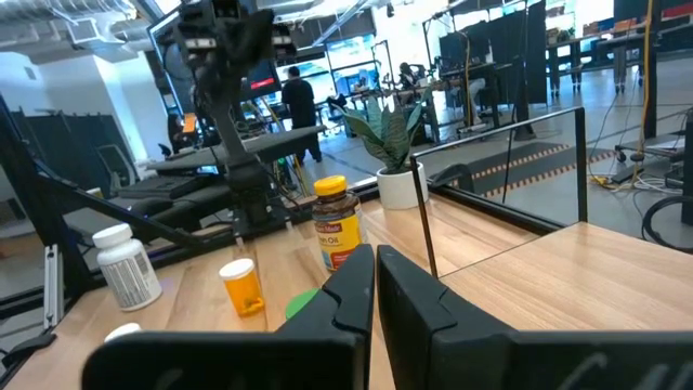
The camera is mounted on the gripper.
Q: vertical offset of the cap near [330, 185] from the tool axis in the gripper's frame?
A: Move 9.9 cm down.
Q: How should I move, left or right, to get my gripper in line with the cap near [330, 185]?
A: I'd say left.
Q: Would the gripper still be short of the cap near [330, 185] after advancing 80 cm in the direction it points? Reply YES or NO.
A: NO
